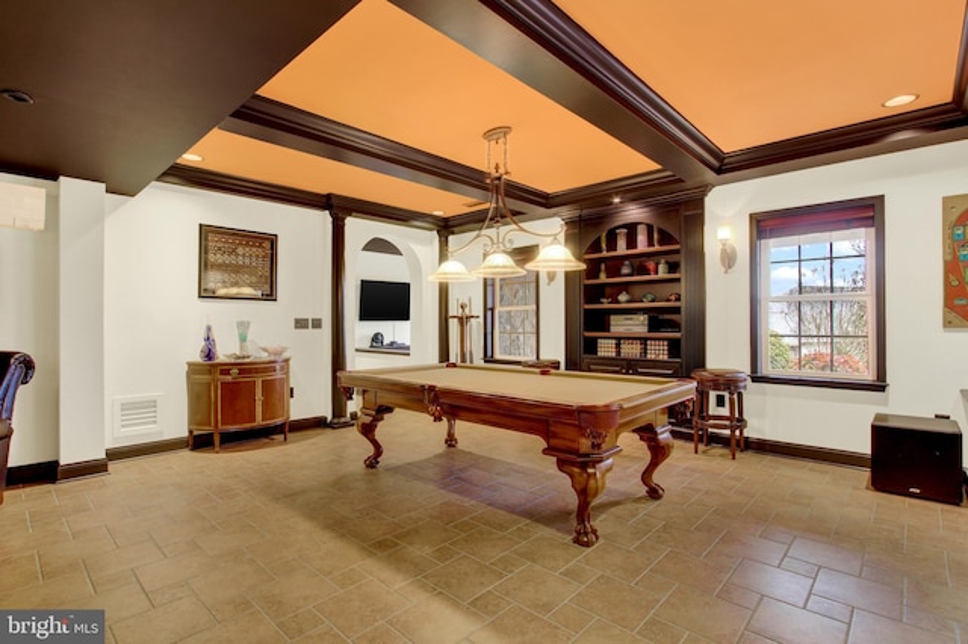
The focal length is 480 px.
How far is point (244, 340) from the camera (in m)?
4.922
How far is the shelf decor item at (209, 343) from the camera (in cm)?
466.8
